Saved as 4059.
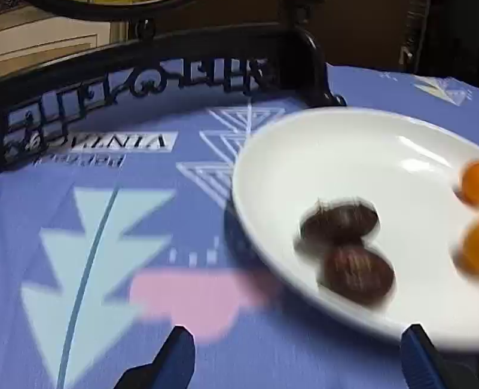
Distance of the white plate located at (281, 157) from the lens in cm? about 28.6cm
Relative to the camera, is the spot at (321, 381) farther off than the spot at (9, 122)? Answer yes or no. no
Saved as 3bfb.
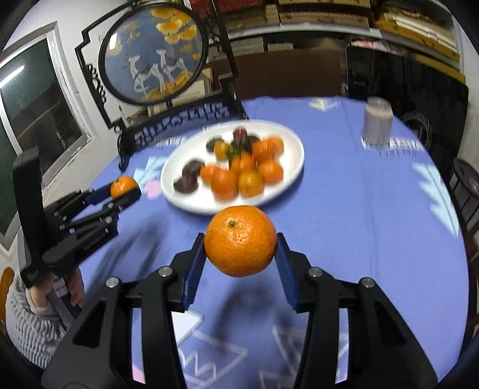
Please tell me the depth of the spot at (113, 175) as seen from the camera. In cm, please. about 44.4cm
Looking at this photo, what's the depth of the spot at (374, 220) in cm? about 19.5cm
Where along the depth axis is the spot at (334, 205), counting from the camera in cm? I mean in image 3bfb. about 23.2cm
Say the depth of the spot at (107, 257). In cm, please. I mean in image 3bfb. about 24.5cm
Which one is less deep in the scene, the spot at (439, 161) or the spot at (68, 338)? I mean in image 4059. the spot at (68, 338)
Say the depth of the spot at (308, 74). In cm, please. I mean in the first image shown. about 39.7cm
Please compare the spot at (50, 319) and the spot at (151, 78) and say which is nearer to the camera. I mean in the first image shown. the spot at (50, 319)
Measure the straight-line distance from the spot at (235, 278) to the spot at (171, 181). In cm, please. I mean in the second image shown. about 20.7cm
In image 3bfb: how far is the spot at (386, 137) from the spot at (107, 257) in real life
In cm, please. about 58.2cm
